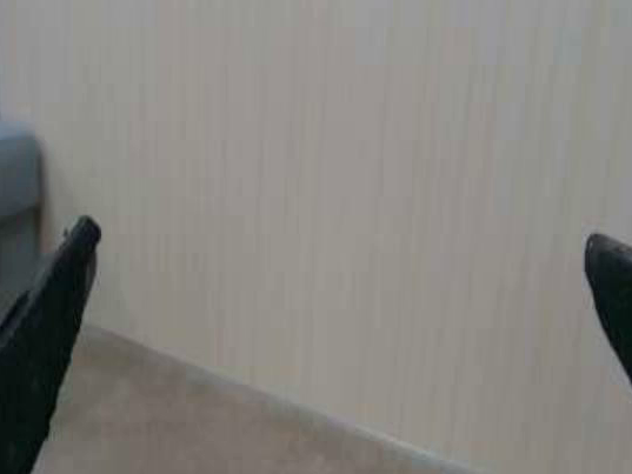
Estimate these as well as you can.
20 inches: is pixel <561, 455> farther than that from the camera? Yes or no? -> Yes
Measure how far pixel <298, 362> and pixel <326, 379> are from each other. -> Around 2.0 inches.
At what distance from the camera does pixel <326, 379> appear? -> About 37.1 inches from the camera.
Give the depth of pixel <298, 362> relative to the camera. -> The depth is 37.6 inches.
How far does the camera sit from pixel <517, 304>? -> Roughly 31.9 inches from the viewpoint.
From the camera, how far is pixel <356, 165>? -> 33.8 inches, roughly.
